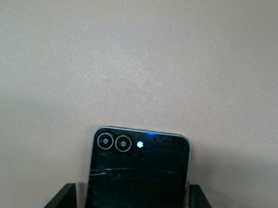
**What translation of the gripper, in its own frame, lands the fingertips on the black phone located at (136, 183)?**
0.1in right; 0.7in up; 1.0in back

